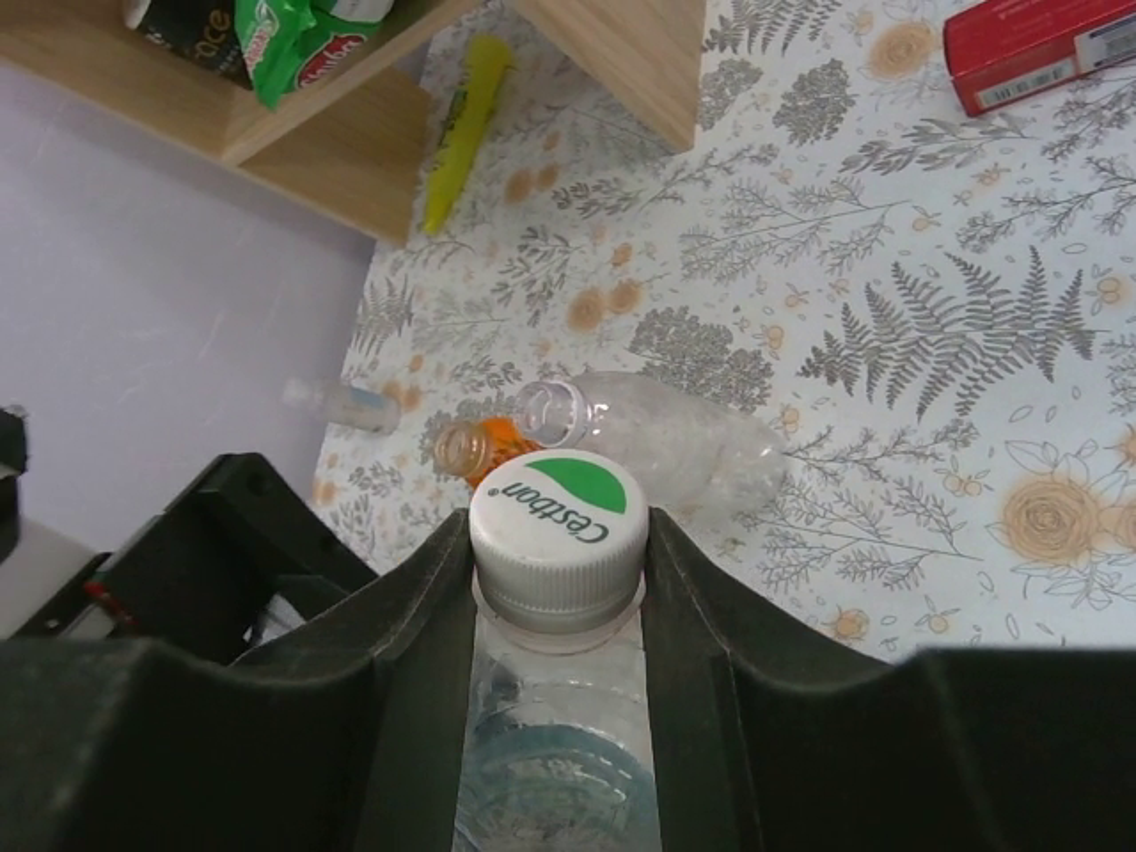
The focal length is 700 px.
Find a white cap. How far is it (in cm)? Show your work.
Location: (558, 519)
Edge pixels: (559, 451), (559, 634)
Apparent size = 634 − 451 = 183 px
True size ≈ 3.7 cm
Depth = focal length × true size / apparent size = 700 × 3.7 / 183 = 14.2 cm
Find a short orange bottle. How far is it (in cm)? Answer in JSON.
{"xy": [471, 448], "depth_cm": 49.2}
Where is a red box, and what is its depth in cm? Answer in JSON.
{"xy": [1012, 48], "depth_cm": 36.1}
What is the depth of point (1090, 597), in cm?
33.2
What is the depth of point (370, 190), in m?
0.773
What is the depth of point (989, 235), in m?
0.394
